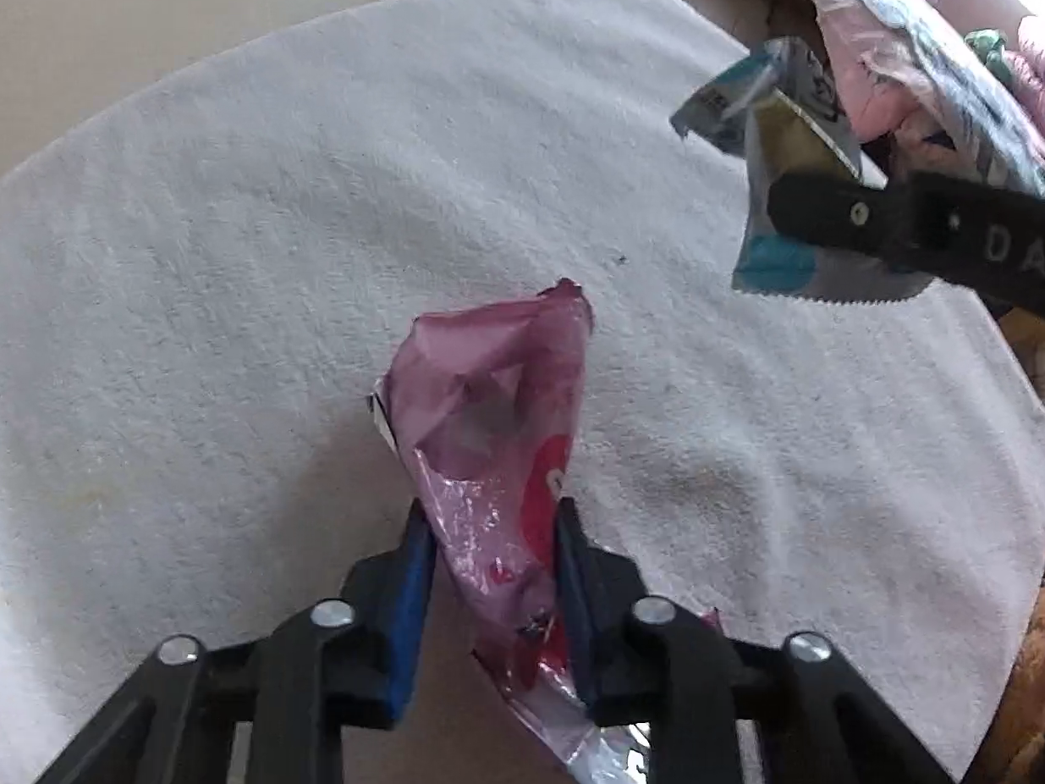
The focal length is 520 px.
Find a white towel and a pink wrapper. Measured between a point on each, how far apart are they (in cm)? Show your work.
White towel: pixel (149, 339), depth ≈ 14.6 cm
Pink wrapper: pixel (482, 389), depth ≈ 13.0 cm
Difference in the image plane ≈ 11.4 cm
Depth difference = 14.6 - 13.0 = 1.6 cm
Straight-line distance = sqrt(difference in the image plane^2 + depth difference^2) = sqrt(11.4^2 + 1.6^2) = 11.5 cm
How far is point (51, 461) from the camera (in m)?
0.12
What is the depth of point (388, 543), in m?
0.14
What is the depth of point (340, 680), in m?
0.07
